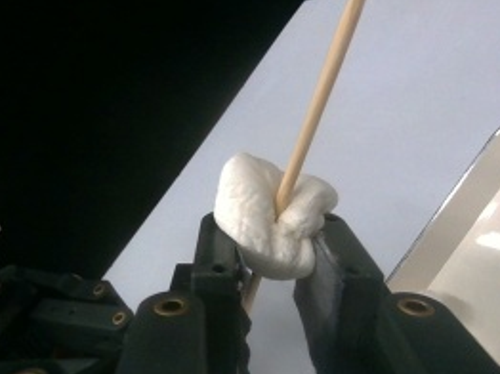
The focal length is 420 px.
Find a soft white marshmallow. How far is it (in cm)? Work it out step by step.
Location: (271, 237)
Edges: (215, 201), (313, 235)
Size in the image = √((313 − 215)² + (235 − 201)²) = 104 px
True size ≈ 2.3 cm
Distance = focal length × true size / size in the image = 420 × 2.3 / 104 = 9.3 cm
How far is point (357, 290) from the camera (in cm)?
7.5
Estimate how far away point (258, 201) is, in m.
0.094
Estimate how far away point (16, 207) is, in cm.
87.9
